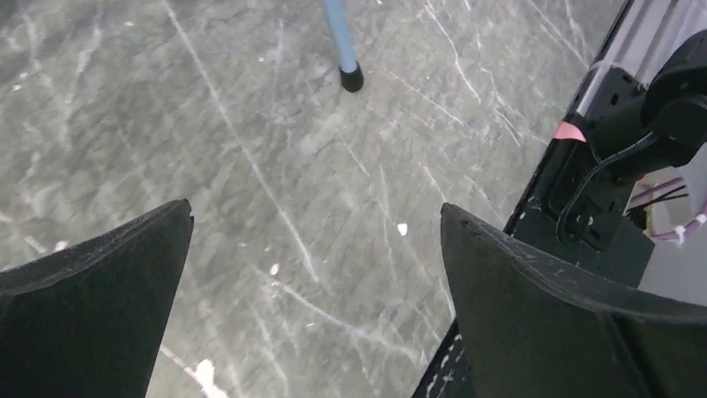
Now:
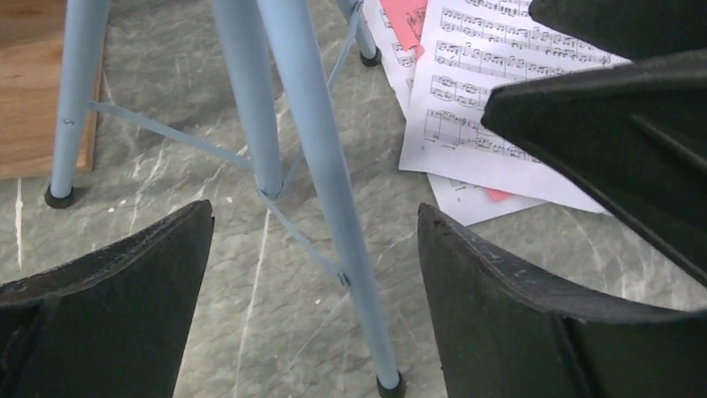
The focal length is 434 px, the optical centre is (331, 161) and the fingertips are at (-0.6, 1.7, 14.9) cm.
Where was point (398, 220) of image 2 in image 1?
out of view
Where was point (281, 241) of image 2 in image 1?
[200, 32]
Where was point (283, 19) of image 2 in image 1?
out of view
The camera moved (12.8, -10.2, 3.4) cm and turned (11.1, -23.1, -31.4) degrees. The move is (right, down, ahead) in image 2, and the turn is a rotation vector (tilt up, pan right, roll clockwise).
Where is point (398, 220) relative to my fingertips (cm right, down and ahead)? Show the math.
In image 1: out of view, so can't triangulate
Depth ≈ 35.7 cm
Right of the camera = (x - centre x) * depth / focal length = (398 - 331) * 35.7 / 434 = 5.5 cm
Down from the camera = (y - centre y) * depth / focal length = (220 - 161) * 35.7 / 434 = 4.9 cm
Offset = (right, down, depth) - fingertips = (5.5, 4.9, 35.7) - (-0.6, 1.7, 14.9) = (6.1, 3.2, 20.8) cm
If I closed now, would that point be between the fingertips? no
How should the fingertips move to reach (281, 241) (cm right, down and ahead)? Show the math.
In image 1: (200, 32)
Lens distortion: small
Without the rotation = (200, 32) rotated by (-11.1, 23.1, 31.4) degrees = (432, 117)
Shift in x = 432 - 281 = 151 px
Pixels from centre = 432 - 331 = 101 px
Depth = (focal length * move right - pixels from centre * move ahead) / shift = (434 * 12.8 - 101 * 3.4) / 151 = (5555.2 - 343.4) / 151 = 5211.8 / 151 = 34.5 cm
Right of the camera = (x - centre x) * depth / focal length = (281 - 331) * 34.5 / 434 = -4.0 cm
Down from the camera = (y - centre y) * depth / focal length = (241 - 161) * 34.5 / 434 = 6.4 cm
Offset = (right, down, depth) - fingertips = (-4.0, 6.4, 34.5) - (-0.6, 1.7, 14.9) = (-3.4, 4.7, 19.6) cm
If I closed now, would that point be between the fingertips? no
